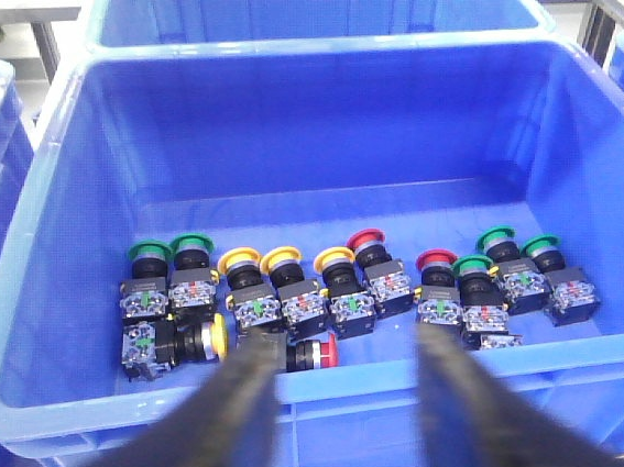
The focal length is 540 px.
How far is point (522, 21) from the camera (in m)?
0.538
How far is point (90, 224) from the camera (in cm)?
39.4
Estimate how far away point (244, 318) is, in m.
0.427
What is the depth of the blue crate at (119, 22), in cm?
48.8
